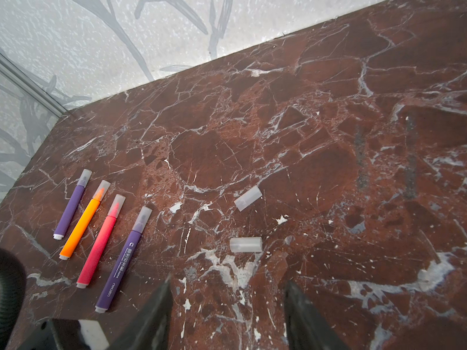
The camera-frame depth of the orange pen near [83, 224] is 34.2cm.
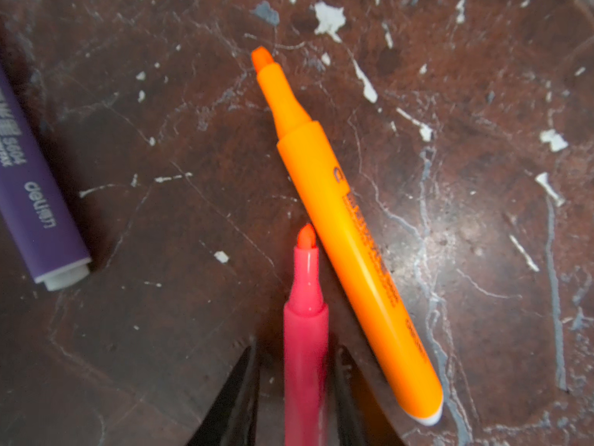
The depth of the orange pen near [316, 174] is 7.8cm.
